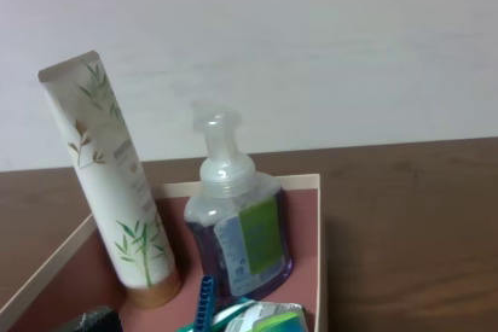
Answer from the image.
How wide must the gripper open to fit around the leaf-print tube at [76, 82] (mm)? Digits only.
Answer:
45
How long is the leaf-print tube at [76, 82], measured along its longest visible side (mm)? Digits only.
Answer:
203
